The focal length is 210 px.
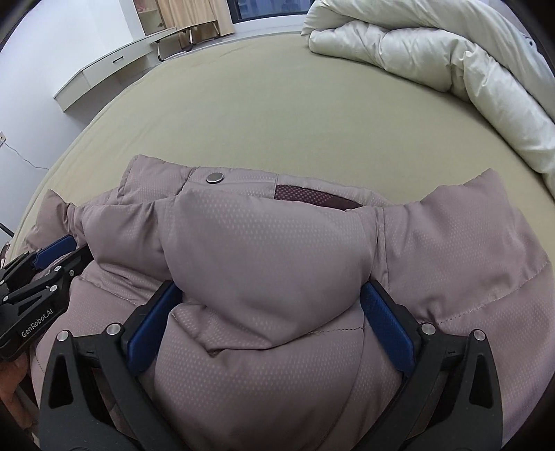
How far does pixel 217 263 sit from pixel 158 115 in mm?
366

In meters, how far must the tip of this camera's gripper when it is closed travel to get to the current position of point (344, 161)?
0.119

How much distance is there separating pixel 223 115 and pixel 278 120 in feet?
0.264

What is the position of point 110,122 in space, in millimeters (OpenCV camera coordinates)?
(-420, -256, 394)

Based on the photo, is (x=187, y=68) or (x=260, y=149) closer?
(x=260, y=149)

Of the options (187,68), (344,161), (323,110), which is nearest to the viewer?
(344,161)

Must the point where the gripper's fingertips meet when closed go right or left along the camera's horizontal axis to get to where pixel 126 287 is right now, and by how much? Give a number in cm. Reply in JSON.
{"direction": "left", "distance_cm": 9.0}

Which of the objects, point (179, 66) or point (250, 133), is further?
point (179, 66)

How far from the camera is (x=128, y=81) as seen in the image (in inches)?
58.23

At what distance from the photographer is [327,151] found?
0.184 metres

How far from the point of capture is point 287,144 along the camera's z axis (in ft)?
0.646

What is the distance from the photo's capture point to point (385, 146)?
179 mm

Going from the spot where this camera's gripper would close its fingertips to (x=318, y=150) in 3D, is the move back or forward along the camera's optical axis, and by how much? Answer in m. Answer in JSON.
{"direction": "forward", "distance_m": 0.057}

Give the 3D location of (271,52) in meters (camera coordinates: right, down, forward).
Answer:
(0.006, -0.487, 0.475)

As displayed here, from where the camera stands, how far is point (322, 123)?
0.211 meters

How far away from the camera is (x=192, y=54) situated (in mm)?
749

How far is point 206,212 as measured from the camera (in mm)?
82

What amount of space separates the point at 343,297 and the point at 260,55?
2.061 feet

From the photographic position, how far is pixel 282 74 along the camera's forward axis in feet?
1.079

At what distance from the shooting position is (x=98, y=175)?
0.799 ft

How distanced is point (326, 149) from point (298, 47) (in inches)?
22.70

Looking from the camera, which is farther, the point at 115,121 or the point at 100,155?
the point at 115,121

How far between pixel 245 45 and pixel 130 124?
0.630 m

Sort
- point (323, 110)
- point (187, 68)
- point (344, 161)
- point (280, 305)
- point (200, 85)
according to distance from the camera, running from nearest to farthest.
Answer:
point (280, 305)
point (344, 161)
point (323, 110)
point (200, 85)
point (187, 68)

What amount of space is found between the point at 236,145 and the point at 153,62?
216.4 centimetres

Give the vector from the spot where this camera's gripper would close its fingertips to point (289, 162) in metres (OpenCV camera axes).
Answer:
(0.016, -0.087, 0.052)

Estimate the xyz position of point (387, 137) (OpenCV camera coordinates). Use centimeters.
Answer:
(12.5, -8.7, 18.7)
